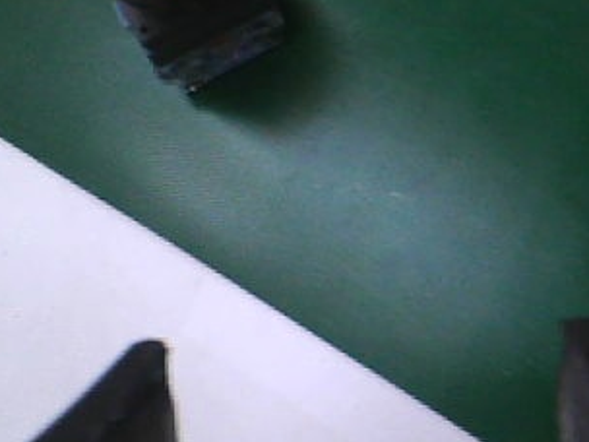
From the viewpoint of this shot, is the surface at <407, 289> under 10 cm away? Answer in JSON.
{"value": false}
What's the camera depth reading for the surface at <31, 28>? (Unit: centimeters) Answer in JSON.
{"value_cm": 27.8}
Give me the depth of the surface at <471, 107>. (Unit: centimeters) Answer in JSON.
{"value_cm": 25.1}
What is the direct line distance between the surface at <471, 107> and the surface at <574, 361>? (Unit: centimeters) Answer in JSON.
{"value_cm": 15.2}
Does the surface at <241, 90> or the surface at <310, 431> sit farther from the camera? Answer in JSON.
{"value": "surface at <310, 431>"}
how far away is the surface at <574, 361> from the camera in this shot
(Unit: centimeters) Answer in JSON.
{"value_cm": 10.6}
